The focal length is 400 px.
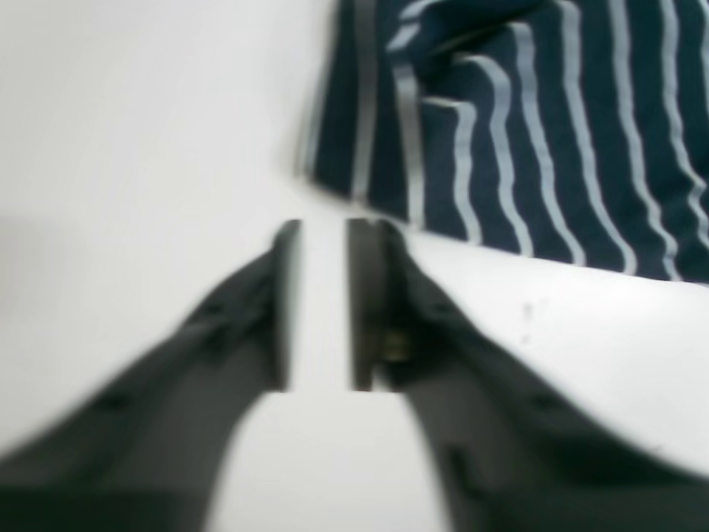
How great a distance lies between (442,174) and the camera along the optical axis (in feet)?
0.669

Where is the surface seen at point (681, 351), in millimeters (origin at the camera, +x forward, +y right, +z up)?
(252, 199, -52)

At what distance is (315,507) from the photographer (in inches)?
8.06

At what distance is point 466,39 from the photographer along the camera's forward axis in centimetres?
20.8

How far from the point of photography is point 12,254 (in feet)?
0.570

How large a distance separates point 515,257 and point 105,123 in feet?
0.714

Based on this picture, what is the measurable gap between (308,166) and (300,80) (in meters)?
0.043

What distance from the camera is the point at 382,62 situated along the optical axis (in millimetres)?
197

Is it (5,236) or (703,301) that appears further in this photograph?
(703,301)

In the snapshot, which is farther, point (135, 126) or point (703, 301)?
point (703, 301)

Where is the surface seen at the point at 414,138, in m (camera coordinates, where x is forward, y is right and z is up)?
(0.198, 0.029, 0.062)

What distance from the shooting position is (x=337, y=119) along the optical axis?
198 millimetres

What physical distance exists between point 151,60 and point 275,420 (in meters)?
0.184

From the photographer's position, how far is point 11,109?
173 mm

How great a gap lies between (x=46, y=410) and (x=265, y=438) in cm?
10.2

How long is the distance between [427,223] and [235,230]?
96 millimetres

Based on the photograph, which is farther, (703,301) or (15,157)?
(703,301)

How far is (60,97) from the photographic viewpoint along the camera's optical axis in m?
0.177

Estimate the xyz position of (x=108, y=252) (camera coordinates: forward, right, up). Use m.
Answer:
(0.182, -0.115, 0.006)

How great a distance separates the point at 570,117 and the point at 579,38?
0.134ft

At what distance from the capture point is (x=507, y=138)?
21.5cm
